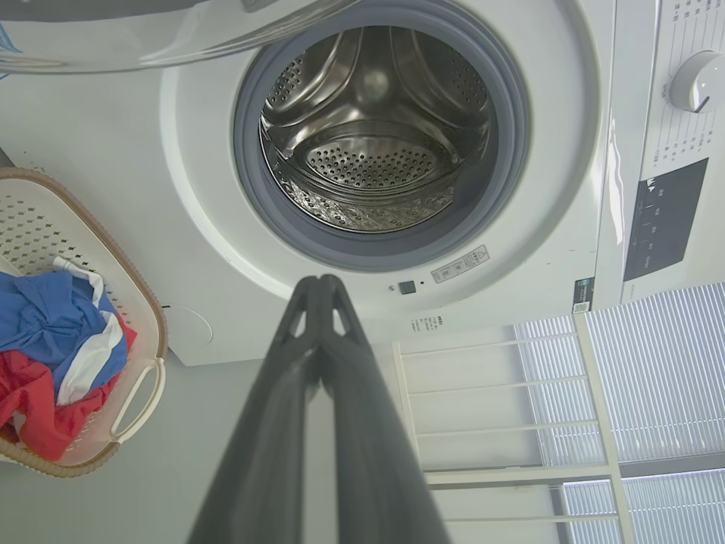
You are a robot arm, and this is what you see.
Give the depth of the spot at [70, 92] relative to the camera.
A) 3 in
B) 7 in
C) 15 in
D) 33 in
C
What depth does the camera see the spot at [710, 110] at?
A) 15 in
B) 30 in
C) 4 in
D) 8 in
A
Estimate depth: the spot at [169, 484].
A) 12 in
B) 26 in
B
